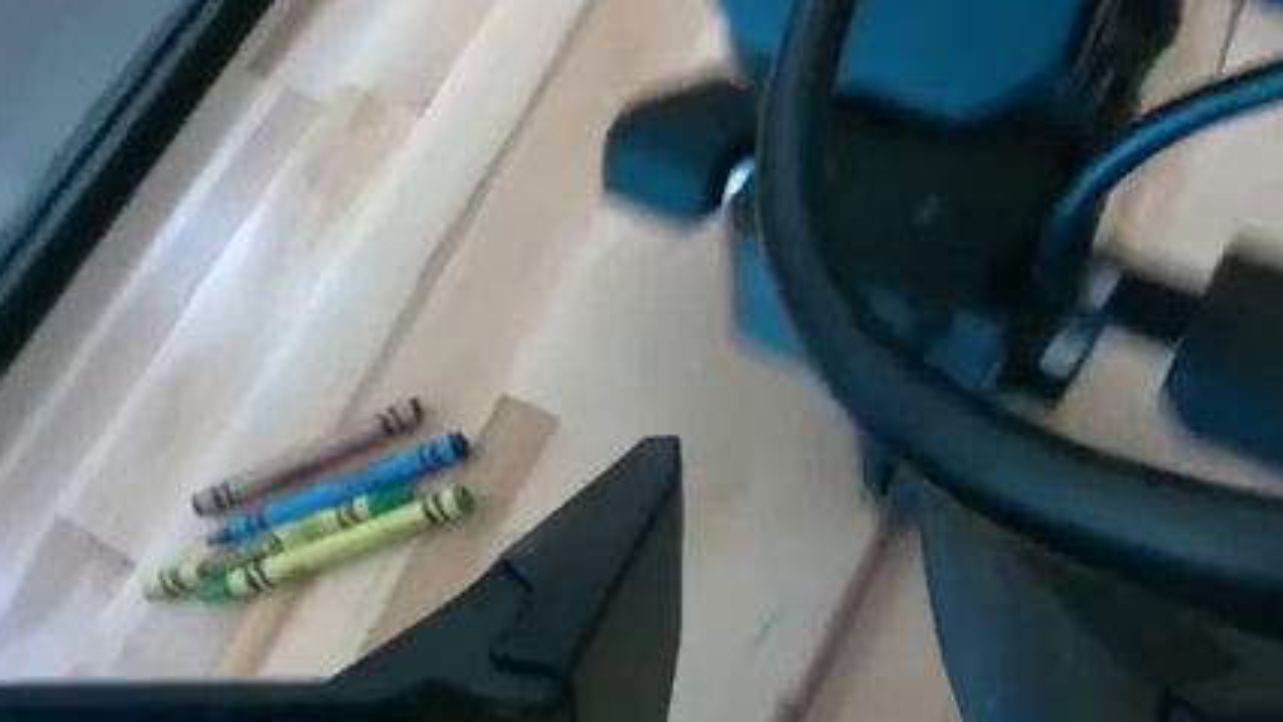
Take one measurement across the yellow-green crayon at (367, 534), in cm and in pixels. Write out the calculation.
True size ≈ 9.1 cm
Endpoints: (207, 597), (469, 495)
Size in the image = √((469 - 207)² + (597 - 495)²) = 281 px
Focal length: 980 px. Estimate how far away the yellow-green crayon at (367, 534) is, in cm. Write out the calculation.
Depth = focal length × true size / size in the image = 980 × 9.1 / 281 = 31.7 cm
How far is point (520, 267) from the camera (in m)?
0.344
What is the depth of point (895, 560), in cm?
28.4
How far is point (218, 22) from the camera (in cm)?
39.5
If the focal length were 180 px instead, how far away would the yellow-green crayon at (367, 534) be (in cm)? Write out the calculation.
Depth = focal length × true size / size in the image = 180 × 9.1 / 281 = 5.8 cm
